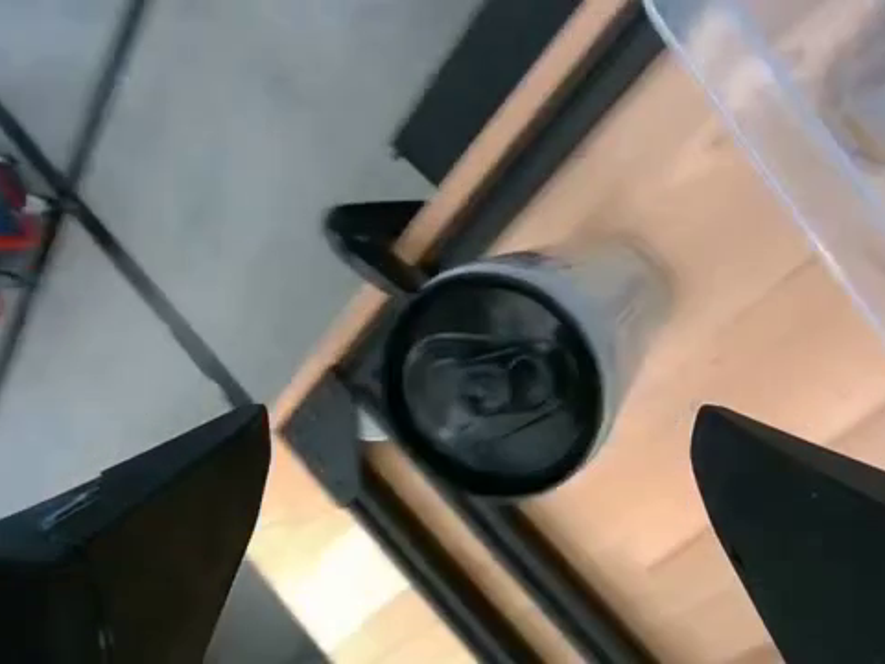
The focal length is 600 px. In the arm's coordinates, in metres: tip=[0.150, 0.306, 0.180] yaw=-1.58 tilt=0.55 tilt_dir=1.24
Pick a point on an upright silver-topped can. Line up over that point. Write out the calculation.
Upright silver-topped can: pixel (502, 377)
Where the gripper would land: (527, 401)
Gap right in the image ≈ -0.006 m
Gap up in the image ≈ 0.006 m
Image right, in the arm's axes = (cos(yaw), sin(yaw)) = (cos(-1.58), sin(-1.58)) = (-0.009, -1.000)
Image up, in the arm's axes = (-sin(yaw), cos(yaw)) = (1.000, -0.009)
Move = gap right × image right + gap up × image up = -0.006 × (-0.009, -1.000) + 0.006 × (1.000, -0.009) = (0.006, 0.006) m
Goal = tip + move = (0.150, 0.306) + (0.006, 0.006) = (0.156, 0.312) m
Length of the move = √(0.006² + 0.006²) = 0.008 m
Lined up to begin with (within 0.02 m)? 0.008 < 0.02, so yes
